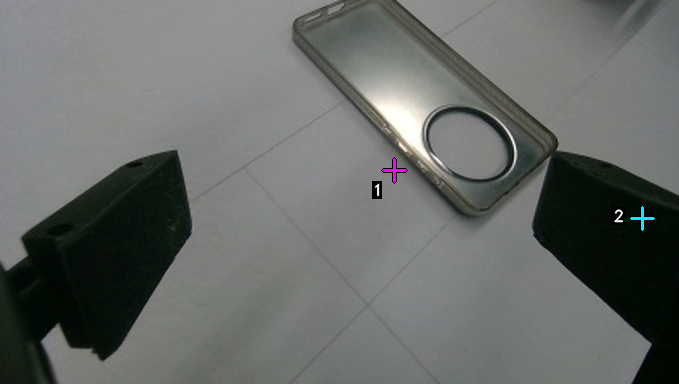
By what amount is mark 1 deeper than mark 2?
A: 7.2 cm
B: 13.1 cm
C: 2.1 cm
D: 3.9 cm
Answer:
B
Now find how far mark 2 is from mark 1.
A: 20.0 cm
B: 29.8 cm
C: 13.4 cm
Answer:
C
